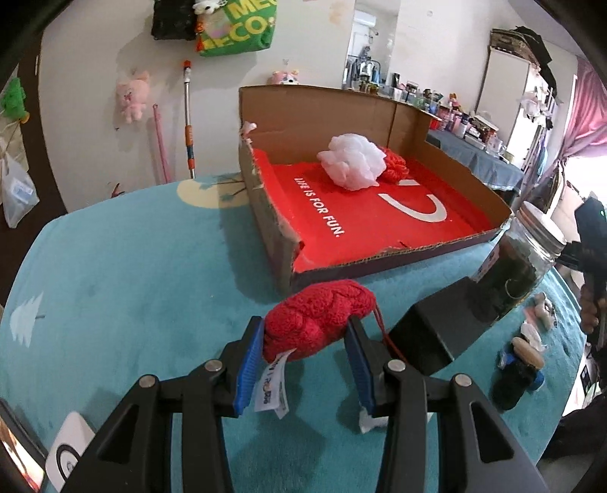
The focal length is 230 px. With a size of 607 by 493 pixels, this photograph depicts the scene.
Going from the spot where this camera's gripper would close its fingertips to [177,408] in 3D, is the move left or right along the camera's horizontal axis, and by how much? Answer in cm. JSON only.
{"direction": "left", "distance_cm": 4.4}

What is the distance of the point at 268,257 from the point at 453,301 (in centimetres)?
15.9

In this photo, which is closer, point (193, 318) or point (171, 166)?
point (193, 318)

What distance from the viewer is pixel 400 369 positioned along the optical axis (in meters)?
0.07

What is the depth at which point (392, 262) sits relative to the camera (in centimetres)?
20.3

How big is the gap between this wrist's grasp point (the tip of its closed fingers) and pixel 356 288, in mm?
36

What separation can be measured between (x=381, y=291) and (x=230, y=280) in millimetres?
138

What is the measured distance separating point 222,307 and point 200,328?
0.085ft

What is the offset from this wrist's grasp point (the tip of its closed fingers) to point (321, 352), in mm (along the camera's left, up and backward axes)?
(-14, -31, -32)

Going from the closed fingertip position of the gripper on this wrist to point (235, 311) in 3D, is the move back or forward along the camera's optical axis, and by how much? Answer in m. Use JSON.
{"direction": "forward", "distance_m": 0.047}

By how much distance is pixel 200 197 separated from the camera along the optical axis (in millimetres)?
288

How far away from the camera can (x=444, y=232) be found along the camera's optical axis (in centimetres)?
28.6

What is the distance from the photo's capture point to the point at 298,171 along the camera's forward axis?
359mm

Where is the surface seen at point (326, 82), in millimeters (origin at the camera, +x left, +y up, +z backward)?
(-124, 978, -976)

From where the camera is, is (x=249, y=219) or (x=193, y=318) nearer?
(x=193, y=318)

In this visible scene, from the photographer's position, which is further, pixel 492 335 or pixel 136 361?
pixel 492 335

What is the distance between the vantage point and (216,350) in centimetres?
15.3

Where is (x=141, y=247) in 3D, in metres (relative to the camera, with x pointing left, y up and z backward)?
(0.180, 0.017, -0.213)

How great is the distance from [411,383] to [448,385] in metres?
0.02

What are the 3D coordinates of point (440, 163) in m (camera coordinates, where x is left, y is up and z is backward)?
(-0.264, 0.193, -0.364)

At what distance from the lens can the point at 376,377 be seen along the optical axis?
0.07 m

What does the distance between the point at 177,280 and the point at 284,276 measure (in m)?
0.10

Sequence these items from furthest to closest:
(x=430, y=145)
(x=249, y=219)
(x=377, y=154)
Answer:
(x=430, y=145), (x=377, y=154), (x=249, y=219)

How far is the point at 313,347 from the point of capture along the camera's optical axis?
0.11 meters

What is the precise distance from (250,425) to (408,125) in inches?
20.60

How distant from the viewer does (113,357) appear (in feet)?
0.42

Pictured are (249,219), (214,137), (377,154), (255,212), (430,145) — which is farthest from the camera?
(214,137)
